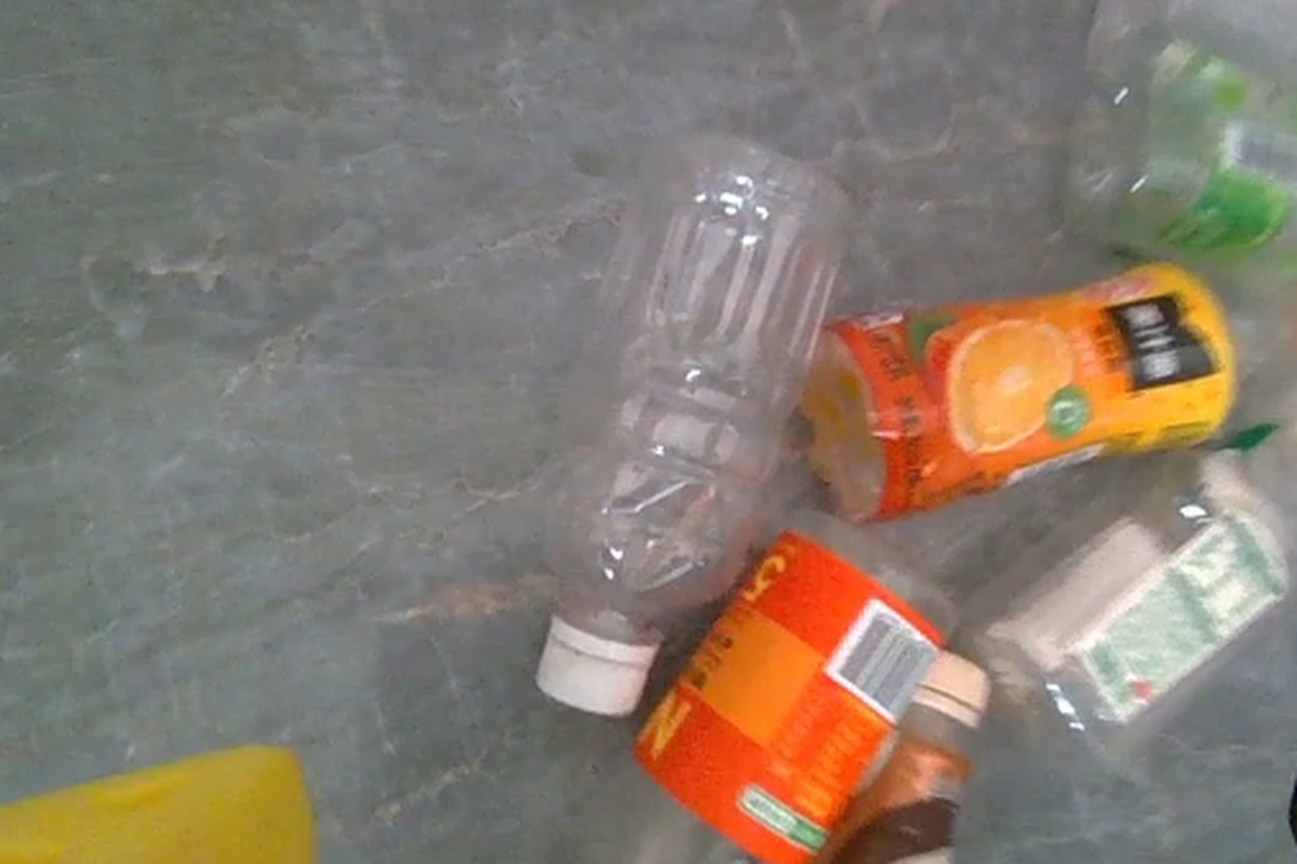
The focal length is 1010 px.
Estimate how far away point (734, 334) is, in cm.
27.3
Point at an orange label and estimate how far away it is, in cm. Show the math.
Location: (772, 726)
Endpoints: (705, 822), (876, 582)
Span in pixels = √((876 - 705)² + (822 - 582)²) = 295 px
Real span ≈ 7.5 cm
Distance = focal length × real span / span in pixels = 1010 × 7.5 / 295 = 25.7 cm
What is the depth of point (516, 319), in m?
0.319
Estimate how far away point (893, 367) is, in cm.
28.6
